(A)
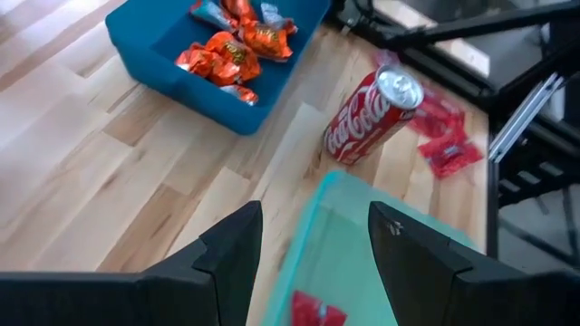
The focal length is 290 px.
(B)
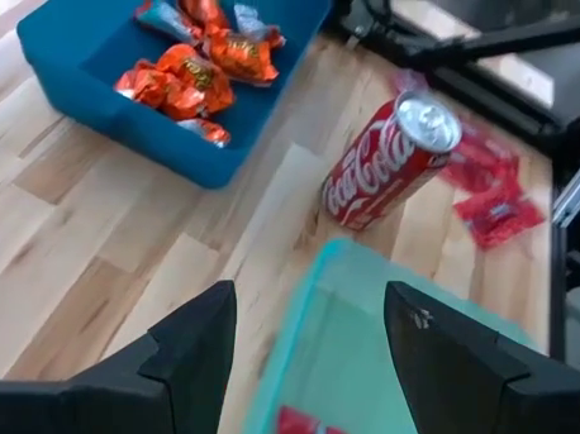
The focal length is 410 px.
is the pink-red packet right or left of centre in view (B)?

right

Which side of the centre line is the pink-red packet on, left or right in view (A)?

right

